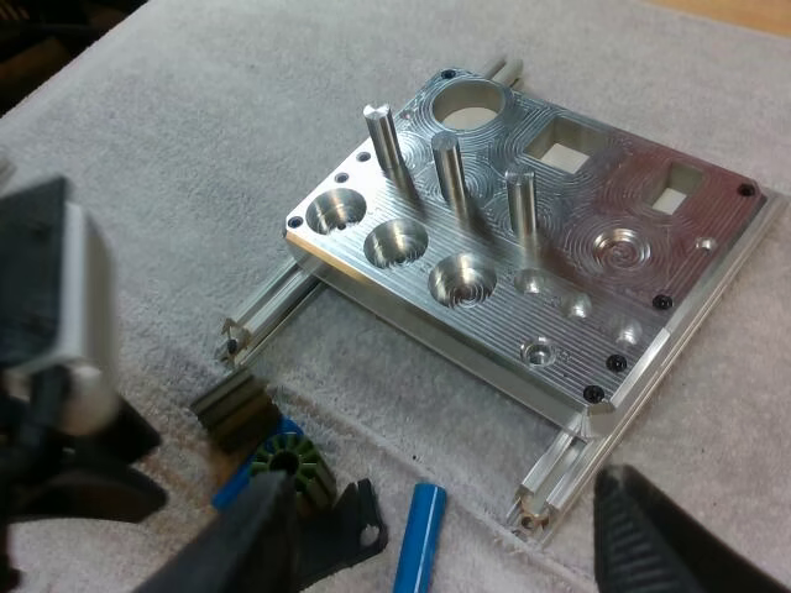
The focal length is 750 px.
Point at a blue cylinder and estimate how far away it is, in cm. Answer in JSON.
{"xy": [420, 544], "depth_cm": 39.5}
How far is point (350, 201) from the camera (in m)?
0.488
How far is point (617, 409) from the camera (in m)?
0.381
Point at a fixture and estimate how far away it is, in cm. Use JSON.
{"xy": [518, 247], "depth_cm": 44.4}
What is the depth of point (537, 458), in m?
0.426
